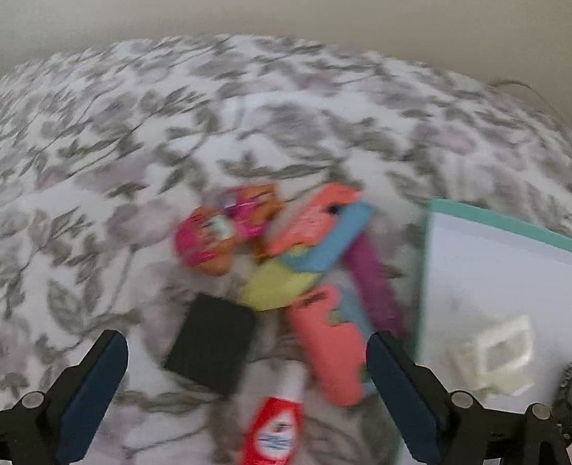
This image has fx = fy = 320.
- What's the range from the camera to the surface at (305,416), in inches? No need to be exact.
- 7 inches.
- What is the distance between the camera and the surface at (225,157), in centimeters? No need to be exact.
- 27 centimeters.
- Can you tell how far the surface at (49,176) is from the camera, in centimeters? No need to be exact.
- 27 centimeters.
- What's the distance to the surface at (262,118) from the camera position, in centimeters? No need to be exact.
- 29 centimeters.
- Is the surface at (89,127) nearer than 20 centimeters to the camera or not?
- No.
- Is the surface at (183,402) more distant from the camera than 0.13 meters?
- Yes.
